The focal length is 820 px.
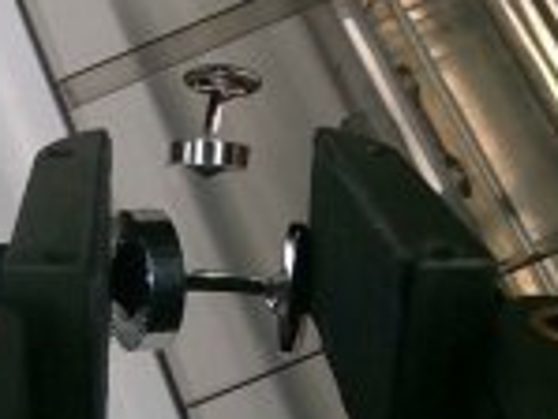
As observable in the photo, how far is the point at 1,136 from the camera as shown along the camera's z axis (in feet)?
0.81

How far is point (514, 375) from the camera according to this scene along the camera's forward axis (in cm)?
7.0

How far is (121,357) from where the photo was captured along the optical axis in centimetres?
23.9

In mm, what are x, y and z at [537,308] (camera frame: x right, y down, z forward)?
(22, 8, 76)

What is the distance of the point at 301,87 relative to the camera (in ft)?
0.85

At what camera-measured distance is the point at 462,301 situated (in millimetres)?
77

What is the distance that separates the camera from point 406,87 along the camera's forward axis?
0.21m

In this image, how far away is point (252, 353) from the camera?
0.799ft

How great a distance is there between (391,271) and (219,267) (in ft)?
0.56

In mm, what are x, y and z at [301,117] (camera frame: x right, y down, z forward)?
(6, -29, 258)

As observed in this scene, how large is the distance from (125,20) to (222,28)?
3.65 inches

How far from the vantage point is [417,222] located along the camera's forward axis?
3.28 inches

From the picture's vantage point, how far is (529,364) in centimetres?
6.9

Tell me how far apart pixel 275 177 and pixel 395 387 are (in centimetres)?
17.7

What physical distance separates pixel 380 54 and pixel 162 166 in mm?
77

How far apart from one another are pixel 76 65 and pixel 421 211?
193mm

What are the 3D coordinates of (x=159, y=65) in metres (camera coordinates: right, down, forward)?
(-0.027, -0.033, 0.182)
